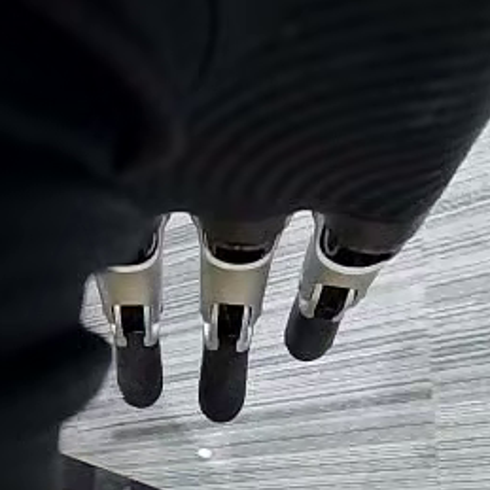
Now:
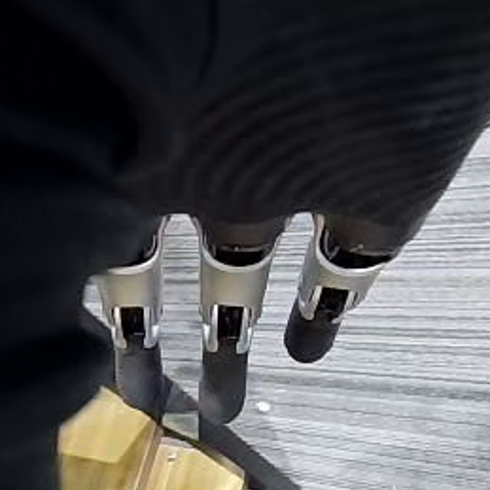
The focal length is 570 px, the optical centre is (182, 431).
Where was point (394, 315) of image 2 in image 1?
hidden
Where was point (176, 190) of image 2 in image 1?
on the gripper
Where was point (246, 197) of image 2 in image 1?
on the gripper
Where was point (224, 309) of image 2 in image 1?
on the gripper
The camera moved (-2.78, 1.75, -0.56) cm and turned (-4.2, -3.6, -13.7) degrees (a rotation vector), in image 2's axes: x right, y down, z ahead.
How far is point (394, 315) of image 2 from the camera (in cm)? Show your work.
Match in image 1: hidden, so can't triangulate
Depth ≈ 64.8 cm
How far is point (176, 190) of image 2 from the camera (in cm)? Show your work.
Match in image 1: it moves with the camera, so can't triangulate
Depth ≈ 7.0 cm
